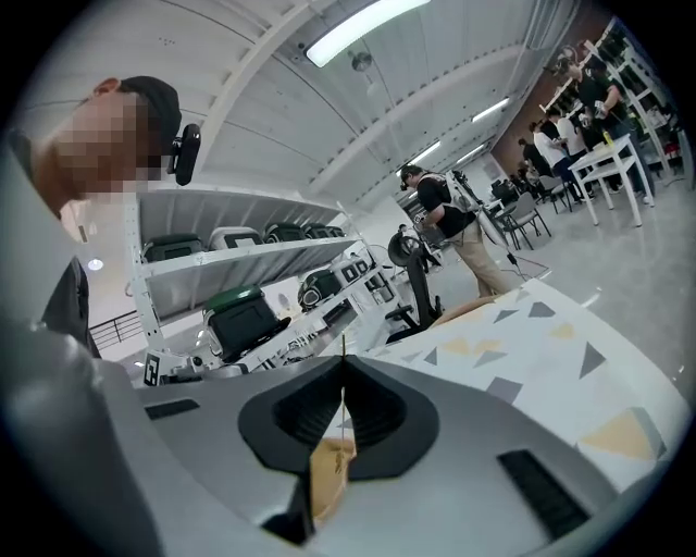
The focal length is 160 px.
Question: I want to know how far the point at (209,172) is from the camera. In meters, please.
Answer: approx. 1.319 meters

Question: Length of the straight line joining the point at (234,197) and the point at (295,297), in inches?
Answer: approx. 160.7 inches

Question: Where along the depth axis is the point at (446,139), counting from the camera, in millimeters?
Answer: approx. 3074 millimeters

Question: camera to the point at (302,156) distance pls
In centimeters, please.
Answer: approx. 202.8 centimeters

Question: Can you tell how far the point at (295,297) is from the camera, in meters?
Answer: approx. 4.638 meters

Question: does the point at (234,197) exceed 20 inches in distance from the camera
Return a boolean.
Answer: true

